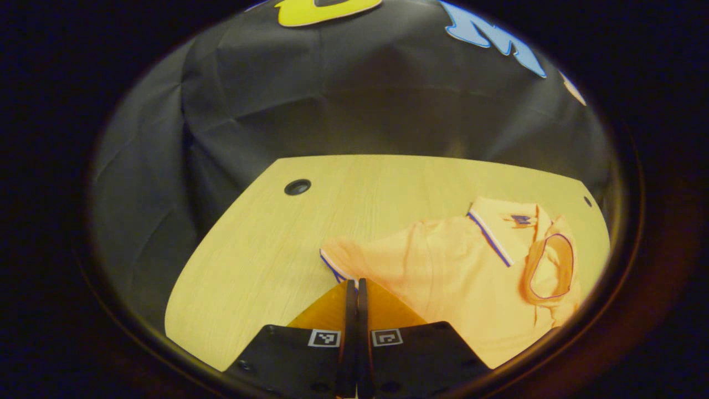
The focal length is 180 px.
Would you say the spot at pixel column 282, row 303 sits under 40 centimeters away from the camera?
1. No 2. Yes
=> 2
